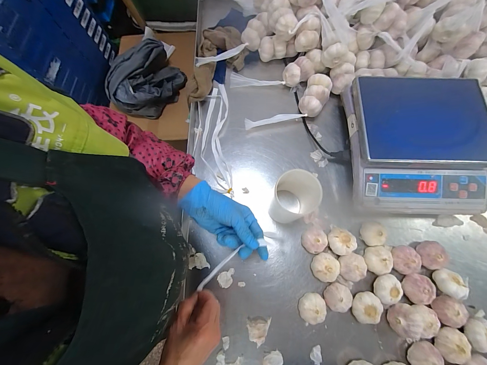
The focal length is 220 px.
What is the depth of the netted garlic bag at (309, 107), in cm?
56.6
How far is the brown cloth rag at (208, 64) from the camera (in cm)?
60.4
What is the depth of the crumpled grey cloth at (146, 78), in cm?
85.4
